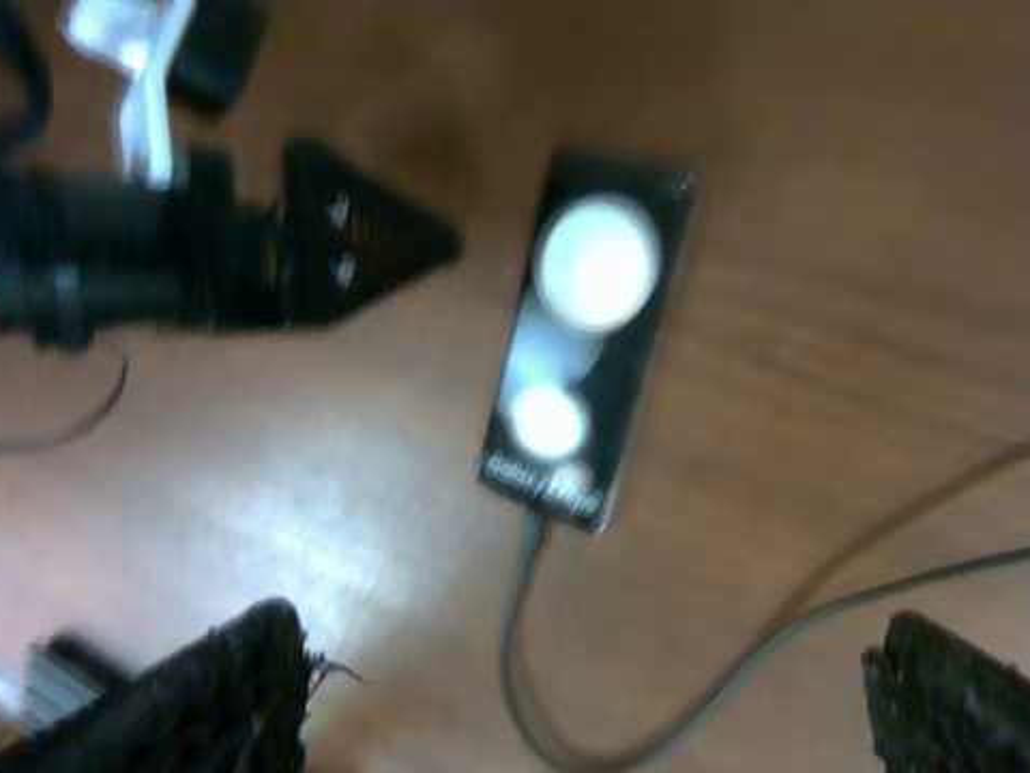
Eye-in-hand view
What's the range from the camera to the phone?
Answer:
It's roughly 31.7 centimetres from the lens.
How long do you think the phone is?
Answer:
My estimate is 16.5 centimetres.
